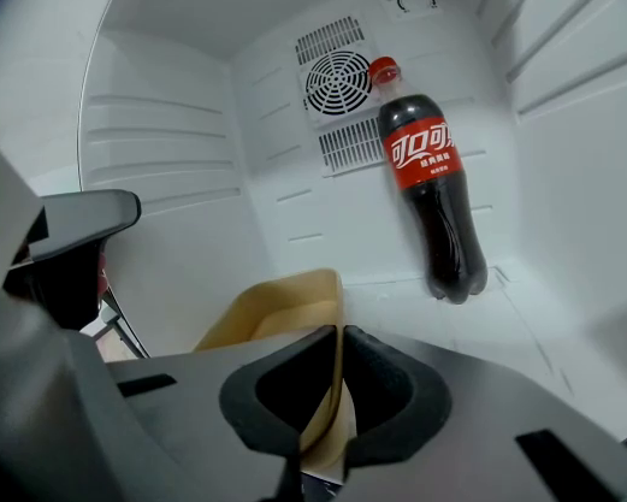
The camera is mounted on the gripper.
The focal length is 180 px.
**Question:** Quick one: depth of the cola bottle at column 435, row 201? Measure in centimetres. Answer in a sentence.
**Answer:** In this image, the depth of the cola bottle at column 435, row 201 is roughly 15.2 cm.

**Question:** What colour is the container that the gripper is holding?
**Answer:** Light tan

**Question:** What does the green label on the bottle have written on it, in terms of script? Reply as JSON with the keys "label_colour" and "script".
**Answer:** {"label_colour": "red, not green", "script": "Chinese characters"}

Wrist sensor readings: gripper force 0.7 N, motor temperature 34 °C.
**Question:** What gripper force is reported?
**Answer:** 0.7 N

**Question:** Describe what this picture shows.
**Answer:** A gripper holds the rim of a shallow container inside a white, fridge-like compartment, where a bottle of dark soda stands near a round vent on the back wall.

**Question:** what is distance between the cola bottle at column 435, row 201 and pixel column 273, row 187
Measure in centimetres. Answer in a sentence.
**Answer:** The distance separating the cola bottle at column 435, row 201 and pixel column 273, row 187 is roughly 24.6 cm.

